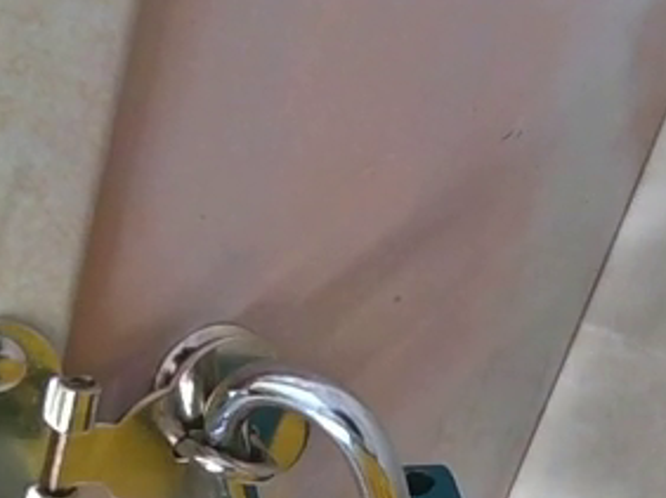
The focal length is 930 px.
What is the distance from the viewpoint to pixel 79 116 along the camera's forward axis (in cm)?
7.5

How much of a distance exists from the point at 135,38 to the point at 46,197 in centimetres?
1.4

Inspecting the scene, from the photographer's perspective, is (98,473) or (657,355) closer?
(98,473)

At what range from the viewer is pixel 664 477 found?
0.111 metres

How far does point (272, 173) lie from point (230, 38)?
1.3 centimetres

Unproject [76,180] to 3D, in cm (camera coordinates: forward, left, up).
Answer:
(7.6, 2.0, 0.5)

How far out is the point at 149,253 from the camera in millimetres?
82

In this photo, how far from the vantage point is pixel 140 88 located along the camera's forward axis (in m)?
0.077

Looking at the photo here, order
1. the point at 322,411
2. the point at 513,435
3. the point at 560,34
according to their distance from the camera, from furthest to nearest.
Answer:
the point at 513,435, the point at 560,34, the point at 322,411

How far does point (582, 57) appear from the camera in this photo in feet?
0.333

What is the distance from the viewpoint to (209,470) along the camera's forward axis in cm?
8.5

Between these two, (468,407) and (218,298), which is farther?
(468,407)

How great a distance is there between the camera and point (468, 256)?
10.3 centimetres

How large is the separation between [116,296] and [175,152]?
14 millimetres

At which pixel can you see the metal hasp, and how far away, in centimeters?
[15,451], 7.9 centimeters

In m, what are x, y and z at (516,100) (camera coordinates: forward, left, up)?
(0.098, -0.019, 0.016)

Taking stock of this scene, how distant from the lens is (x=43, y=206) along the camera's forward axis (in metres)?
0.076

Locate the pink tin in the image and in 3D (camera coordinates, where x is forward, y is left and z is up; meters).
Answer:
(369, 62), at (0.088, -0.004, 0.017)
